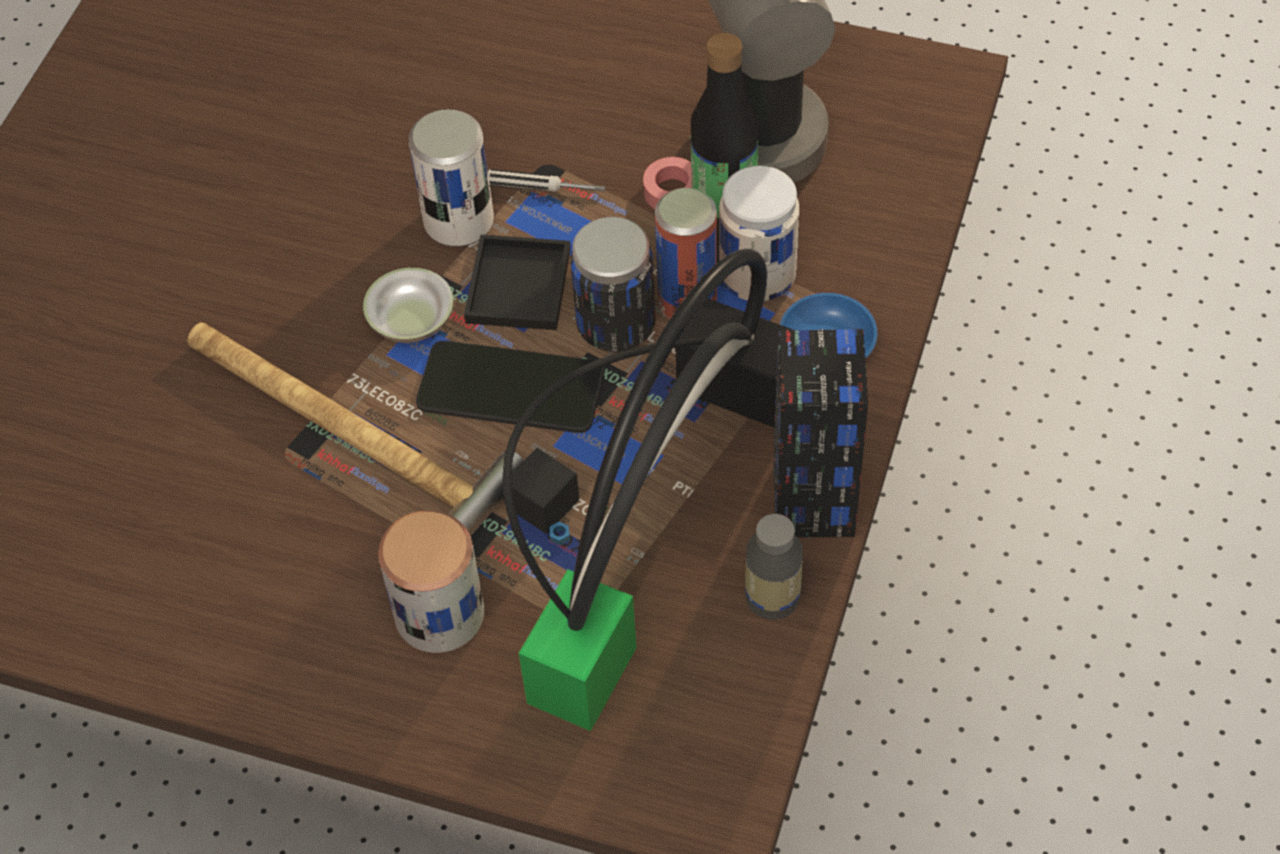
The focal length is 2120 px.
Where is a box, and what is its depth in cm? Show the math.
Position in the image: (820, 430)
Opposite edges: (775, 431), (864, 434)
Size in pixels = √((864 - 775)² + (434 - 431)²) = 89 px
Physical size ≈ 7.0 cm
Distance from the camera = focal length × physical size / size in pixels = 2120 × 7.0 / 89 = 166.7 cm
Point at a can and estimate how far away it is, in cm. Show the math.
Position in the image: (432, 581)
Opposite edges: (388, 592), (476, 570)
Size in pixels = √((476 - 388)² + (592 - 570)²) = 91 px
Physical size ≈ 7.1 cm
Distance from the camera = focal length × physical size / size in pixels = 2120 × 7.1 / 91 = 165.4 cm
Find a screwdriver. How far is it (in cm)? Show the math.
Position in the image: (533, 181)
Opposite edges: (488, 177), (604, 189)
Size in pixels = √((604 - 488)² + (189 - 177)²) = 117 px
Physical size ≈ 11.0 cm
Distance from the camera = focal length × physical size / size in pixels = 2120 × 11.0 / 117 = 199.3 cm
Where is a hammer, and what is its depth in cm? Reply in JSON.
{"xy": [359, 430], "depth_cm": 183.2}
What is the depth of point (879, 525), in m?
2.550
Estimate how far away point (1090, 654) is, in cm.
244.3
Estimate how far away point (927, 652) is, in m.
2.452
